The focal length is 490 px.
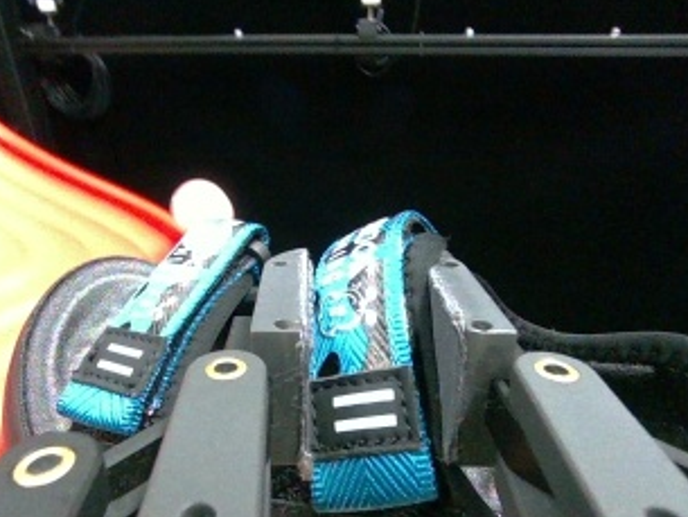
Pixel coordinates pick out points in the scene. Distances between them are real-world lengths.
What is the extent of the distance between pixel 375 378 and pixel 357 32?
48.62 inches

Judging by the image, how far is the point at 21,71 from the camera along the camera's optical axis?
4.577ft

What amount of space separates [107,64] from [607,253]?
5.050ft

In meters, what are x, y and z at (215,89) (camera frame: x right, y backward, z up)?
(-0.369, -1.380, 0.484)

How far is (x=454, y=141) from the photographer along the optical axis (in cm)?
131.8

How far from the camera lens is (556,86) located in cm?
121.0

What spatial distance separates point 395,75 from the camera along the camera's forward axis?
126.5 cm

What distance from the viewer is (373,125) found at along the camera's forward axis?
1340 millimetres

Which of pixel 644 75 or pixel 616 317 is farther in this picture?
pixel 616 317

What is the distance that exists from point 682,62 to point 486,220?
22.20 inches

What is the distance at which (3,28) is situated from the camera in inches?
52.02

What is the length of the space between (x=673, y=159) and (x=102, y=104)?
1.595 metres

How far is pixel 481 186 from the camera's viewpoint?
1.365 metres

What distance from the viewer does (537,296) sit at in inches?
58.66

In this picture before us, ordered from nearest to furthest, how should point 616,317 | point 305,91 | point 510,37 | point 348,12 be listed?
point 510,37 < point 348,12 < point 305,91 < point 616,317

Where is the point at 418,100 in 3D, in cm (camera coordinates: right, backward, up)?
(19.2, -128.6, 41.2)

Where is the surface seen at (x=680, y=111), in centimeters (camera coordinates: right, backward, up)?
(79.6, -119.6, 34.8)

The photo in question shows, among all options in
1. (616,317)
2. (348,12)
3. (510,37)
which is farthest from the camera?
(616,317)

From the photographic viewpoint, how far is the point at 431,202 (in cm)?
141.3

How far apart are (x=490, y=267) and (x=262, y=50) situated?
0.882 m

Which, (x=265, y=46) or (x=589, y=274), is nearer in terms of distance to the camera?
(x=265, y=46)

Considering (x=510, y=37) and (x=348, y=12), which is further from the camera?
(x=348, y=12)

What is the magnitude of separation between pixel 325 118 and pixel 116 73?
0.654 metres
